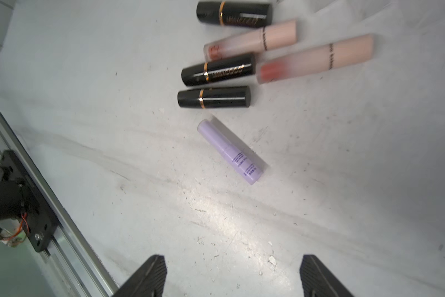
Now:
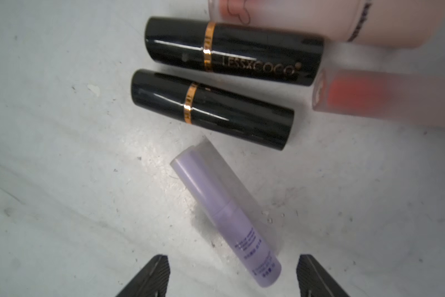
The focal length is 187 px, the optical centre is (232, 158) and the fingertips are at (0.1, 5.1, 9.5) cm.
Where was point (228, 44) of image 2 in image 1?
[213, 68]
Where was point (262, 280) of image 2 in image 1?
[249, 177]
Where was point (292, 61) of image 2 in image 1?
[240, 65]
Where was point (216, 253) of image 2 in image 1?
[228, 180]
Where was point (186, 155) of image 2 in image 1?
[203, 123]
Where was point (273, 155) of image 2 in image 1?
[247, 114]
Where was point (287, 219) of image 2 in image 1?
[263, 147]
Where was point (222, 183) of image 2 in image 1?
[223, 133]
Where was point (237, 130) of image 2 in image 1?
[224, 103]
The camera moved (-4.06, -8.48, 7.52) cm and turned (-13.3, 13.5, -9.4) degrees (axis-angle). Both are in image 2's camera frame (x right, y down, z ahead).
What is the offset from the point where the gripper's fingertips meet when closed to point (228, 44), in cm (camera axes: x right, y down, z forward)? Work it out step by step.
Same point in image 1: (213, 68)
Lens distortion: small, but non-square pixels can throw off triangulation
Estimated depth ≈ 8.1 cm
Right of the camera ≈ -0.2 cm
Down from the camera ≈ -4.6 cm
Offset = (right, down, depth) - fingertips = (-0.2, -4.6, 8.1) - (0.1, 5.1, 9.5) = (-0.3, -9.7, -1.4) cm
Between the fingers? no
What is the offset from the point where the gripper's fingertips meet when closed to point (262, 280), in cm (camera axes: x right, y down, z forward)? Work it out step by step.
Same point in image 1: (249, 177)
Lens distortion: small
Corrected for the turn = (249, 177) rotated by (13.3, -13.5, 9.4) degrees = (205, 132)
Shift in y = 132 - 280 = -148 px
Pixels from centre = 132 - 158 = -26 px
Depth = (focal length · move down - pixels from centre · move ahead) / shift = (187 · (-8.48) - (-26) · 7.52) / (-148) = (-1585.76 - (-195.52)) / (-148) = -1390.24 / (-148) = 9.4 cm
Right of the camera ≈ 1.5 cm
Down from the camera ≈ 5.7 cm
Offset = (right, down, depth) - fingertips = (1.5, 5.7, 9.4) - (0.1, 5.1, 9.5) = (1.4, 0.6, -0.1) cm
Between the fingers? yes
